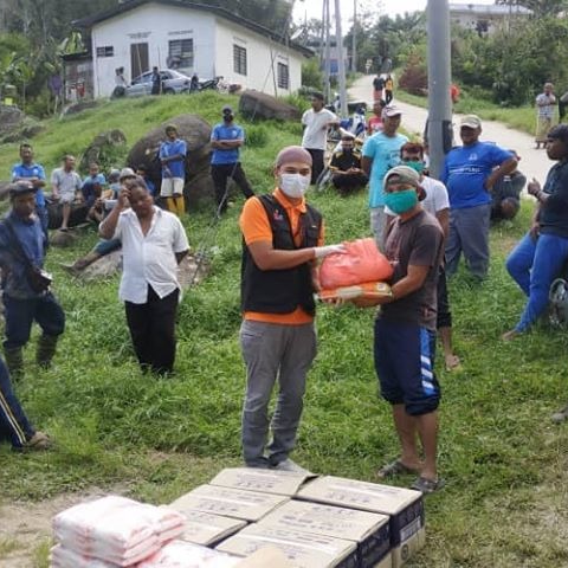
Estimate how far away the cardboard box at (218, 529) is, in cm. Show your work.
Endpoints: (182, 512), (246, 524)
Real span ~ 27.8 cm
Span in pixels = sqrt((246 - 182)**2 + (524 - 512)**2) = 65 px
Focal length ~ 800 px
Depth = focal length * real span / span in pixels = 800 * 27.8 / 65 = 342.2 cm
